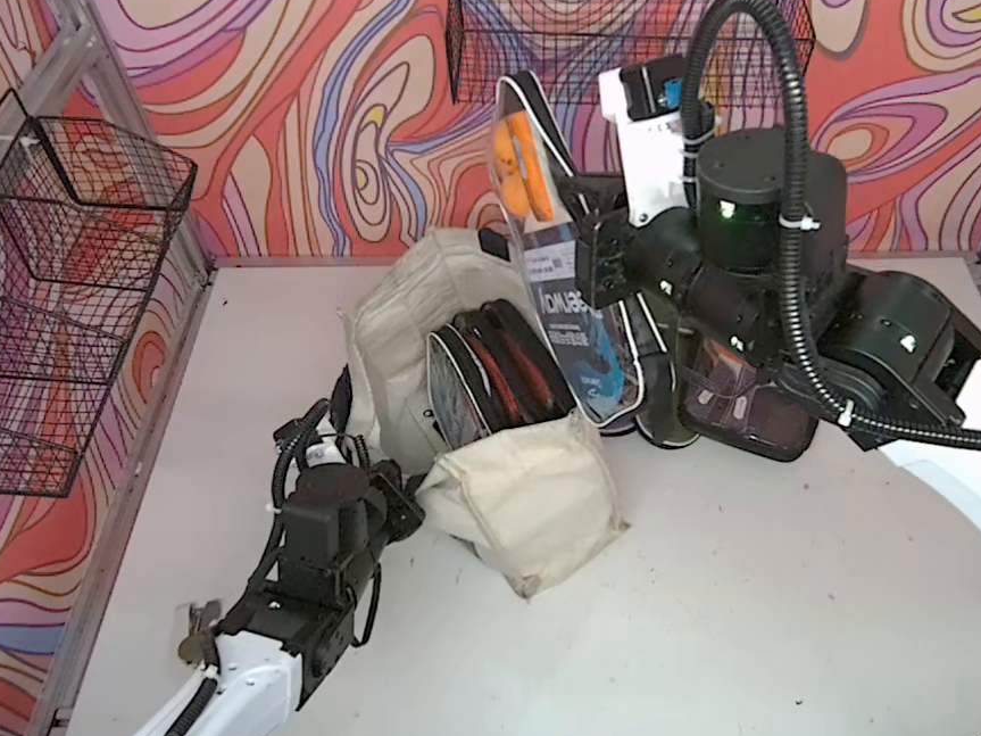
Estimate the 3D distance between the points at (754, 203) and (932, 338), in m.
0.12
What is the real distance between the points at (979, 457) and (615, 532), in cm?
55.8
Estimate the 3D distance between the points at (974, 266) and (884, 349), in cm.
96.2
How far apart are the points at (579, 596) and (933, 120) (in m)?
0.77
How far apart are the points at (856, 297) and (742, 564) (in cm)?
54.9
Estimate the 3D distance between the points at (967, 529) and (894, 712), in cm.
48.7
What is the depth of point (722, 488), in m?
1.00
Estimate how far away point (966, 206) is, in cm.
121.0
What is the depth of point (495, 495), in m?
0.79
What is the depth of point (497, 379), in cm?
90.9
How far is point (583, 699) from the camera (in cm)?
84.2
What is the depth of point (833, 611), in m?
0.90
